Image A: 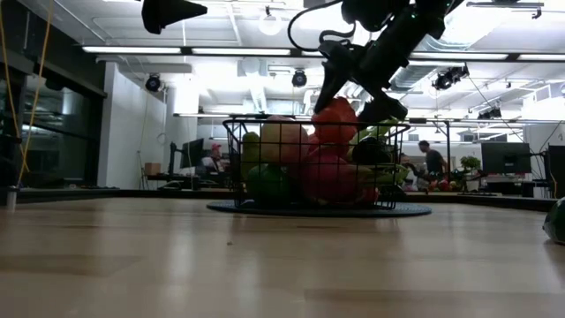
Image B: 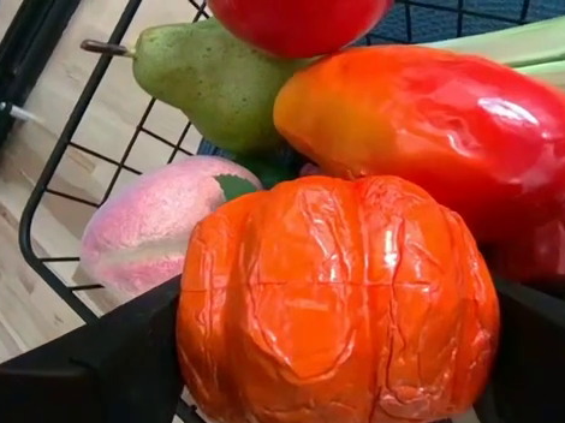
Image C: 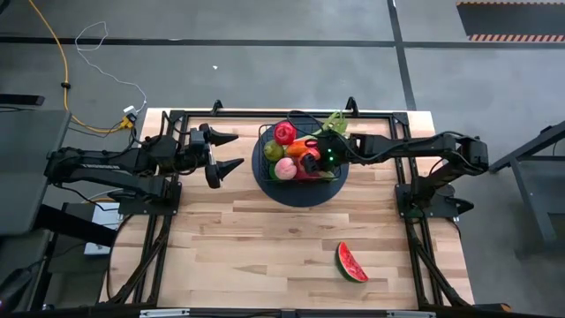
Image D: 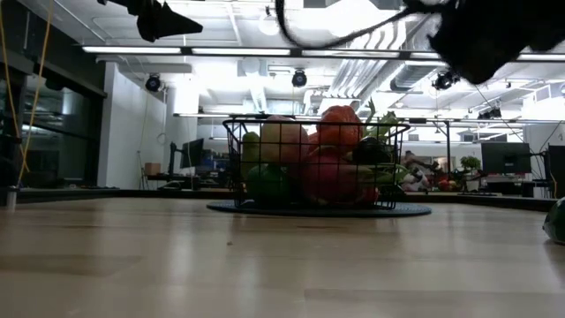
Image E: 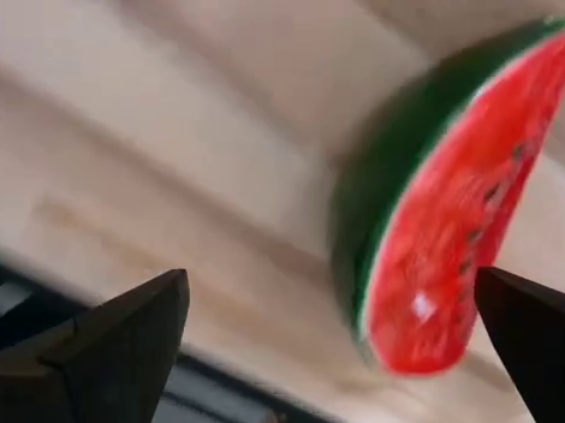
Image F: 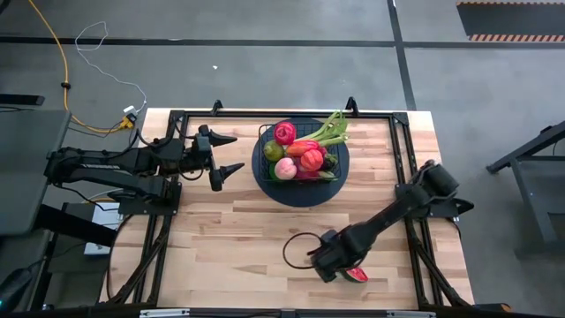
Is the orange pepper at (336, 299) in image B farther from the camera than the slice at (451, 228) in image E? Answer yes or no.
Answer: No
